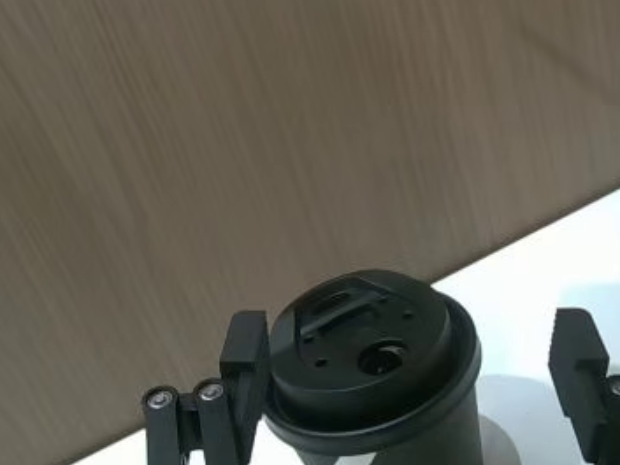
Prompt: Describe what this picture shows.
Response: A lidded black takeaway cup stands on a white surface between the open black jaws of a gripper, with a brown wood-grain panel behind it.

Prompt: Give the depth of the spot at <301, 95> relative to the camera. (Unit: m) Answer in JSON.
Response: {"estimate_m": 0.405}

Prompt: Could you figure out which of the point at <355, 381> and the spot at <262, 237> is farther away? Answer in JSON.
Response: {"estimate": "spot at <262, 237>"}

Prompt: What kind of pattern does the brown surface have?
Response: Streaky wood grain

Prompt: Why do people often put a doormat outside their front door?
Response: So that people can wipe dirt off their shoes before coming inside.

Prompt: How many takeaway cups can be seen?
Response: There is one takeaway cup.

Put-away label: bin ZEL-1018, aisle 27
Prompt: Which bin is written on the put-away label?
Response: ZEL-1018

